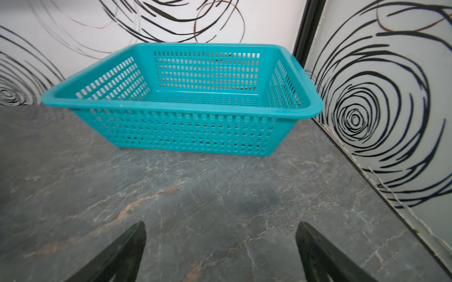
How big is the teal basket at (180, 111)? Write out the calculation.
Actual span ≈ 34.9 cm
Edges: (42, 95), (323, 101)
Apparent span = √((323 - 42)² + (101 - 95)²) = 281 px
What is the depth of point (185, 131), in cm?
22.6
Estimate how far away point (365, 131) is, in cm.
29.0
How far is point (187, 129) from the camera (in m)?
0.219
